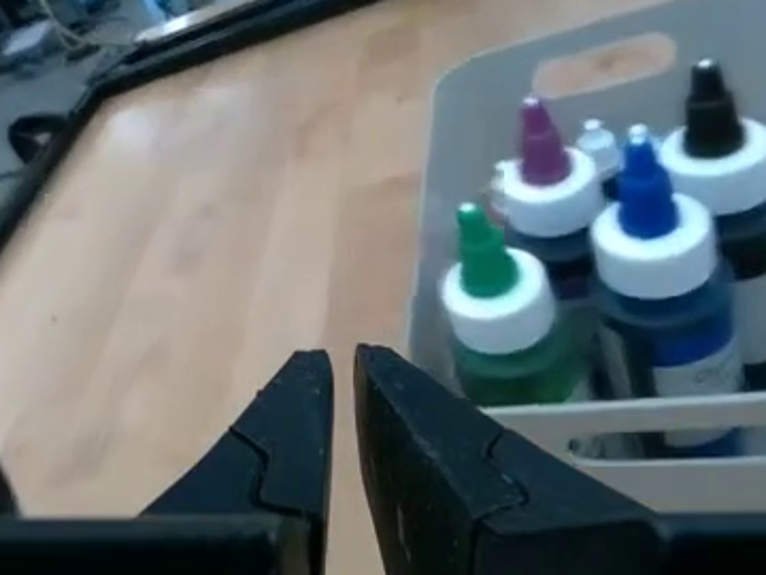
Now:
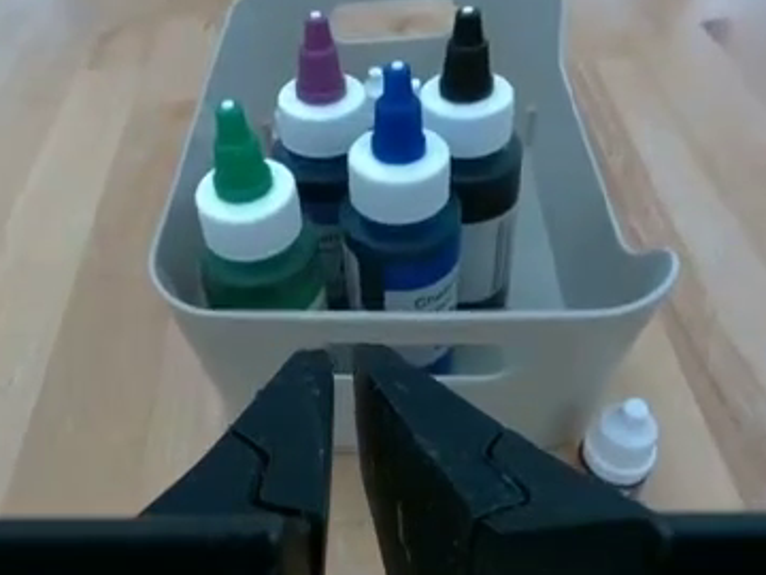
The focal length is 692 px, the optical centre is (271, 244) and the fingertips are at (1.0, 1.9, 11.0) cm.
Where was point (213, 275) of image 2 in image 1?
[469, 369]
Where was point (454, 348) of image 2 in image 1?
[743, 428]
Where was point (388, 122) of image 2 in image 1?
[635, 198]
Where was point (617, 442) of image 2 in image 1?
out of view
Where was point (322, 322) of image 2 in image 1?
[594, 413]
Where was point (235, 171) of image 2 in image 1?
[481, 268]
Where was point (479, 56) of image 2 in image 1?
[725, 109]
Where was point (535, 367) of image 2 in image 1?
out of view
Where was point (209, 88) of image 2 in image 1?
[428, 176]
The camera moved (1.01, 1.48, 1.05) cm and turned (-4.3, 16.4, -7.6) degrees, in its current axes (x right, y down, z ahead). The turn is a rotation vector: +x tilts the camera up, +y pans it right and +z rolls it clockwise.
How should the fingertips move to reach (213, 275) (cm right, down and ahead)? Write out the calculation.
Match in image 1: (469, 369)
Lens distortion: small
Without the rotation = (469, 369) rotated by (4.3, -16.4, 7.6) degrees = (251, 323)
Shift in y = 323 - 275 = 48 px
Pixels from centre = 323 - 244 = 79 px
Depth = (focal length × move down - pixels from centre × move ahead) / shift = (692 × 1.48 - 79 × 1.05) / 48 = (1024.16 - 82.95) / 48 = 941.21 / 48 = 19.6 cm
Right of the camera = (x - centre x) × depth / focal length = (213 - 271) × 19.6 / 692 = -1.6 cm
Down from the camera = (y - centre y) × depth / focal length = (275 - 244) × 19.6 / 692 = 0.9 cm
Offset = (right, down, depth) - fingertips = (-1.6, 0.9, 19.6) - (1.0, 1.9, 11.0) = (-2.6, -1.0, 8.6) cm
Between the fingers? no
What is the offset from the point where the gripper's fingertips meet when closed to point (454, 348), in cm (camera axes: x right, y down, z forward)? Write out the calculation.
Match in image 1: (743, 428)
Lens distortion: small
Without the rotation = (743, 428) rotated by (4.3, -16.4, 7.6) degrees = (470, 393)
Shift in y = 393 - 348 = 45 px
Pixels from centre = 393 - 244 = 149 px
Depth = (focal length × move down - pixels from centre × move ahead) / shift = (692 × 1.48 - 149 × 1.05) / 45 = (1024.16 - 156.45) / 45 = 867.71 / 45 = 19.3 cm
Right of the camera = (x - centre x) × depth / focal length = (454 - 271) × 19.3 / 692 = 5.1 cm
Down from the camera = (y - centre y) × depth / focal length = (348 - 244) × 19.3 / 692 = 2.9 cm
Offset = (right, down, depth) - fingertips = (5.1, 2.9, 19.3) - (1.0, 1.9, 11.0) = (4.1, 1.0, 8.3) cm
Between the fingers? no
